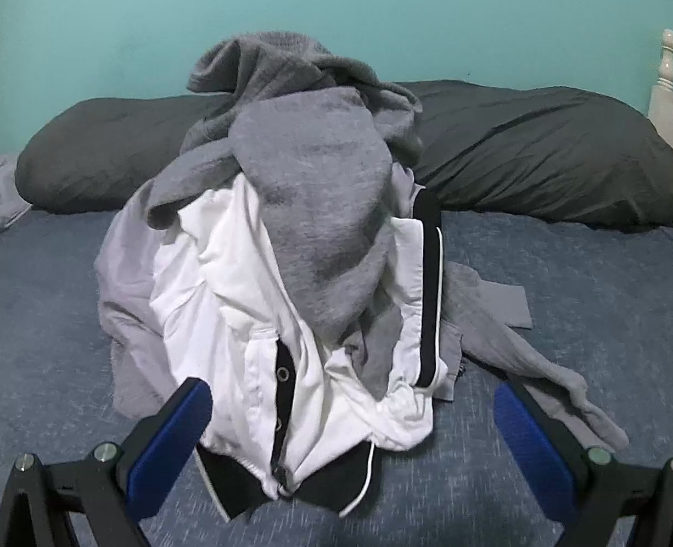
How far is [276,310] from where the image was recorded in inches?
9.68

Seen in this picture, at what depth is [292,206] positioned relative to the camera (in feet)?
0.806

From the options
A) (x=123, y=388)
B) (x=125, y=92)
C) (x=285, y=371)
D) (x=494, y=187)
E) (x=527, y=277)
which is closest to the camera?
(x=285, y=371)

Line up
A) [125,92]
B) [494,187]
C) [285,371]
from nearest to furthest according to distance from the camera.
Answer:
[285,371], [494,187], [125,92]

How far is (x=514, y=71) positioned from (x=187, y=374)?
93.6 centimetres

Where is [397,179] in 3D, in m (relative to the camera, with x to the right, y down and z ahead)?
(0.061, -0.096, 0.333)

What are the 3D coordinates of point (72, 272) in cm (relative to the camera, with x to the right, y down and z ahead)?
(-49.9, -0.7, 49.2)

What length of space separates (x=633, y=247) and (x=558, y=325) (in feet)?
1.182

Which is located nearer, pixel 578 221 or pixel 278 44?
pixel 278 44

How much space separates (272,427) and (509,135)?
0.616 meters

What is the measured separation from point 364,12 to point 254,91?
23.05 inches

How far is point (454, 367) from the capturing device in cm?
32.6

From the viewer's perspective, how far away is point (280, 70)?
0.972 ft

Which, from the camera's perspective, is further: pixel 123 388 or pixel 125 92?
pixel 125 92

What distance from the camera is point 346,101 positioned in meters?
0.317

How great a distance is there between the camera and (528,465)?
0.078 metres

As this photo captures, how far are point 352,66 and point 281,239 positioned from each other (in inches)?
9.23

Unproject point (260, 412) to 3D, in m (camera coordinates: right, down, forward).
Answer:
(-0.056, 0.100, 0.226)

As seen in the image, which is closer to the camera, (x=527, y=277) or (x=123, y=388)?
(x=123, y=388)

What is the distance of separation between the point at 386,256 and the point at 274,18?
30.97 inches

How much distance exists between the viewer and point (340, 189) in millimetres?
249

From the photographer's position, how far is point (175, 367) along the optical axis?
238 millimetres

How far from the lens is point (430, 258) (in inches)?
11.59
